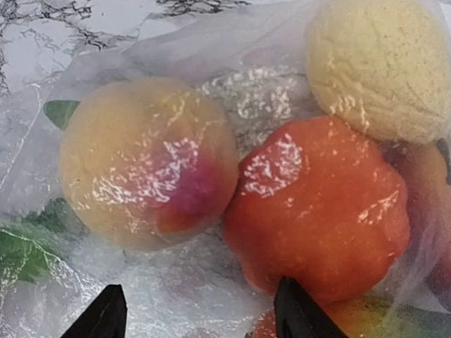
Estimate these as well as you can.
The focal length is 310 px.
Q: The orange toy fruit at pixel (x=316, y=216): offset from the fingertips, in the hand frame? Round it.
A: right 0.04 m; up 0.02 m; forward 0.02 m
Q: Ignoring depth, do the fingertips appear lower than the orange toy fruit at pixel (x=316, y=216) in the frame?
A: yes
